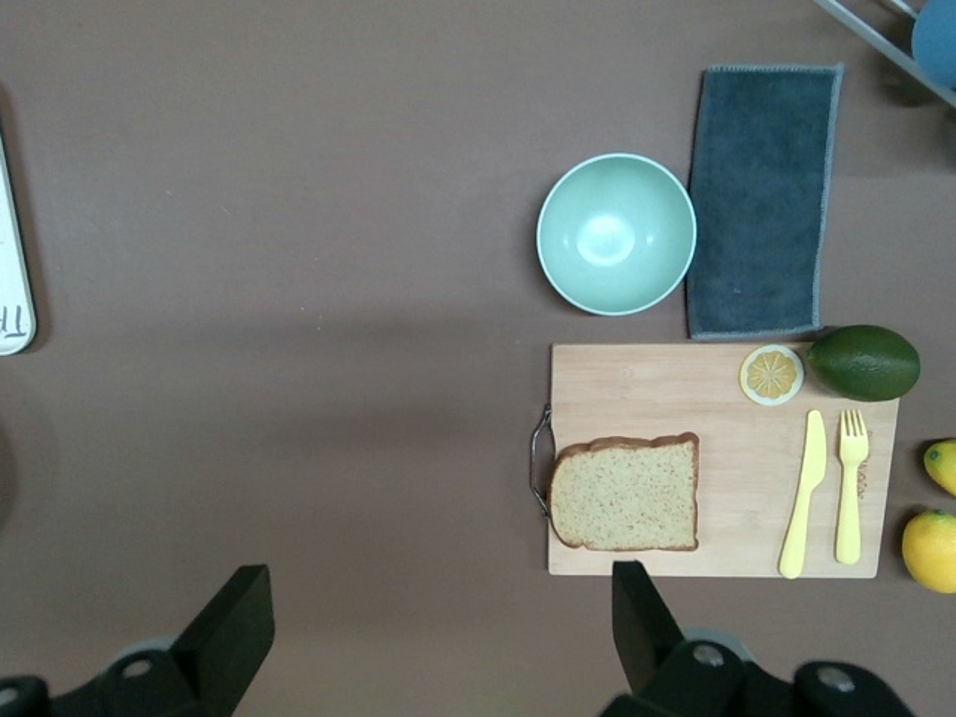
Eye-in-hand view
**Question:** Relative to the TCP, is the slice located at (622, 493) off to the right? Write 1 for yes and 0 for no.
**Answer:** 1

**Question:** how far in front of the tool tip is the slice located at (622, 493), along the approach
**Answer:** 37.4 centimeters

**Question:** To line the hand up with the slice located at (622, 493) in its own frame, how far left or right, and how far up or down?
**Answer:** right by 14.8 centimeters / down by 11.1 centimeters

